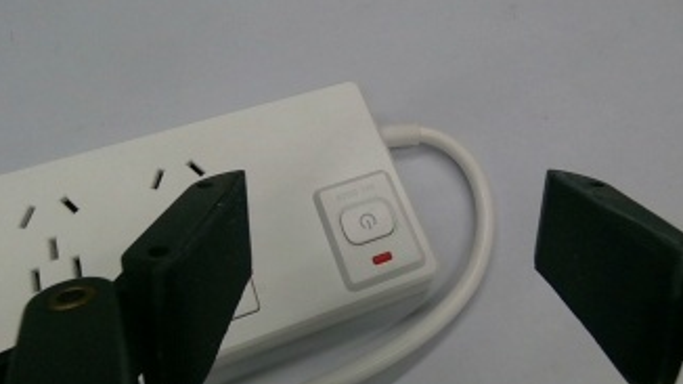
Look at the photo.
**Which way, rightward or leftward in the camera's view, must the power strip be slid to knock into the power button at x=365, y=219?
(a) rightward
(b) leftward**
a

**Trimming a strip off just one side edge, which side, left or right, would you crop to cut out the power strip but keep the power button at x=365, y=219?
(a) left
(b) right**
a

